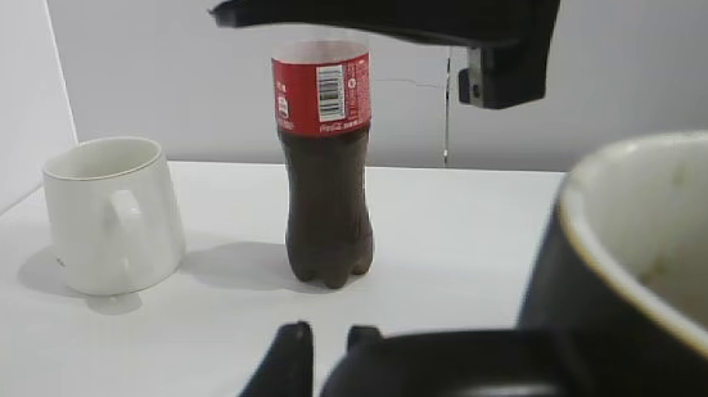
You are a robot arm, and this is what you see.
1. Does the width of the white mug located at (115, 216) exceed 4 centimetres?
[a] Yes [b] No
a
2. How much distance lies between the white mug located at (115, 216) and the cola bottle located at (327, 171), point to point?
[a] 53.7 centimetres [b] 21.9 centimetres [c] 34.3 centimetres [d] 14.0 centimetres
d
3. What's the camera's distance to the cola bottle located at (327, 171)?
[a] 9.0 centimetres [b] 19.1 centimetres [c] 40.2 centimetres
c
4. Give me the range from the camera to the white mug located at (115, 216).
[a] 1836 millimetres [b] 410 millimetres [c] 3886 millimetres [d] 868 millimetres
b
